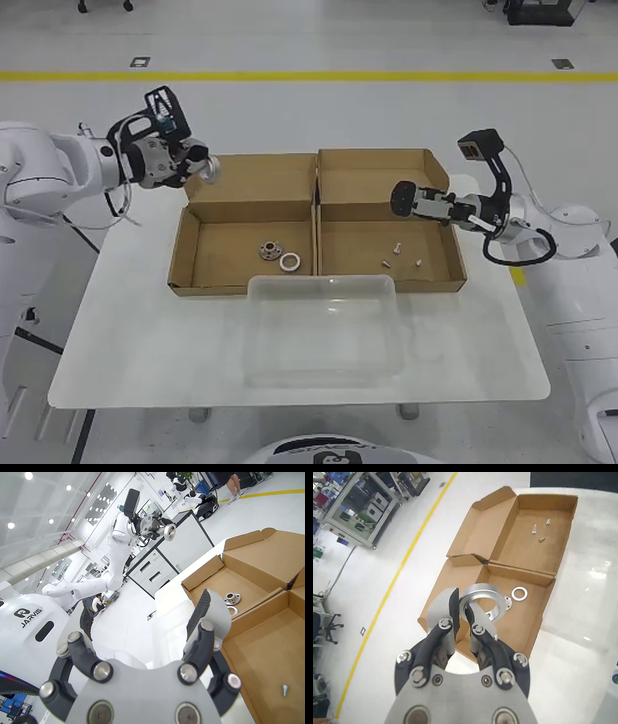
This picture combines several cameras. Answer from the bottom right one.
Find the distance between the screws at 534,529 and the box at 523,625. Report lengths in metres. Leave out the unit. 0.37
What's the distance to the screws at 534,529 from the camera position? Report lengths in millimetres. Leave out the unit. 450
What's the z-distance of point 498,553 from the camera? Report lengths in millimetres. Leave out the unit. 470
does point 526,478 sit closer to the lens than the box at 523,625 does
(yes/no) No
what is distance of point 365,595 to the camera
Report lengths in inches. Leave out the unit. 77
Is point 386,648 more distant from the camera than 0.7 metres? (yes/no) Yes
